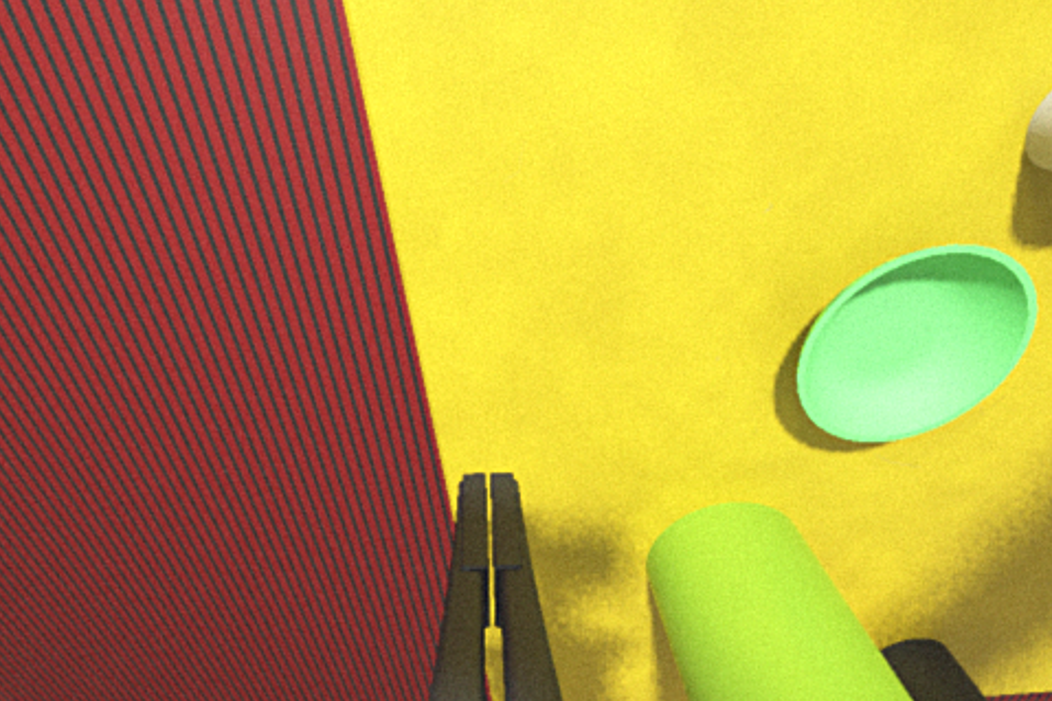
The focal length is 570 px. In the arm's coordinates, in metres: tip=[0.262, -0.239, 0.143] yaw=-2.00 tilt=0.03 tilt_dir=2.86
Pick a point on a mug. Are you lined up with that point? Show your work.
Mug: pixel (787, 682)
Where the gripper would land: (482, 318)
Gap right in the image ≈ 0.112 m
Gap up in the image ≈ -0.113 m
Image right, in the arm's axes = (cos(yaw), sin(yaw)) = (cos(-2.00), sin(-2.00)) = (-0.416, -0.909)
Image up, in the arm's axes = (-sin(yaw), cos(yaw)) = (0.909, -0.416)
Move = gap right * image right + gap up * image up = 0.112 * (-0.416, -0.909) + (-0.113) * (0.909, -0.416) = (-0.149, -0.055) m
New position = tip + move = (0.262, -0.239) + (-0.149, -0.055) = (0.113, -0.294) m
Length of the move = sqrt((-0.149)^2 + (-0.055)^2) = 0.159 m
Lined up (within 0.02 m)? 0.159 >= 0.02, so no
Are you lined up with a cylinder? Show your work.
Cylinder: pixel (943, 693)
Where the gripper would land: (482, 318)
Gap right in the image ≈ 0.257 m
Gap up in the image ≈ -0.229 m
Image right, in the arm's axes = (cos(yaw), sin(yaw)) = (cos(-2.00), sin(-2.00)) = (-0.416, -0.909)
Image up, in the arm's axes = (-sin(yaw), cos(yaw)) = (0.909, -0.416)
Move = gap right * image right + gap up * image up = 0.257 * (-0.416, -0.909) + (-0.229) * (0.909, -0.416) = (-0.315, -0.138) m
New position = tip + move = (0.262, -0.239) + (-0.315, -0.138) = (-0.053, -0.377) m
Length of the move = sqrt((-0.315)^2 + (-0.138)^2) = 0.344 m
Lined up (within 0.02 m)? 0.344 >= 0.02, so no
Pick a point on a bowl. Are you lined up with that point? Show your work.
Bowl: pixel (916, 341)
Where the gripper would land: (482, 318)
Gap right in the image ≈ 0.185 m
Gap up in the image ≈ -0.015 m
Image right, in the arm's axes = (cos(yaw), sin(yaw)) = (cos(-2.00), sin(-2.00)) = (-0.416, -0.909)
Image up, in the arm's axes = (-sin(yaw), cos(yaw)) = (0.909, -0.416)
Move = gap right * image right + gap up * image up = 0.185 * (-0.416, -0.909) + (-0.015) * (0.909, -0.416) = (-0.091, -0.162) m
New position = tip + move = (0.262, -0.239) + (-0.091, -0.162) = (0.171, -0.401) m
Length of the move = sqrt((-0.091)^2 + (-0.162)^2) = 0.186 m
Lined up (within 0.02 m)? 0.186 >= 0.02, so no
